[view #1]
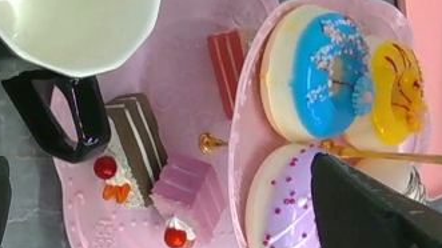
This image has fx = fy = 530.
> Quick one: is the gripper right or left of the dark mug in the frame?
Right.
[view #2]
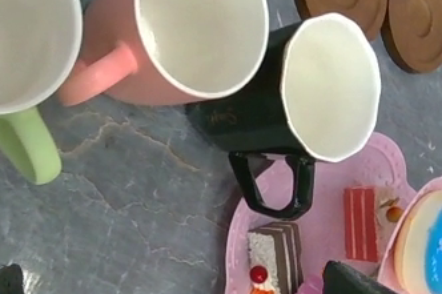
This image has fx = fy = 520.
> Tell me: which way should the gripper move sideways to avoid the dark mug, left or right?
Left.
